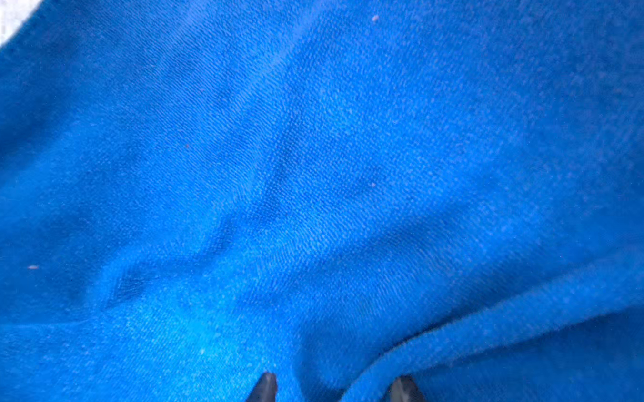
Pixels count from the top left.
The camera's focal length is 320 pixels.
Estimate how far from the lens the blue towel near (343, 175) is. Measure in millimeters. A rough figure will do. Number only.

95

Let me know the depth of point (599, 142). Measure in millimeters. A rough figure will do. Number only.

71

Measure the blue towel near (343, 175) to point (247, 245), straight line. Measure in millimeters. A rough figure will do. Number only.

41

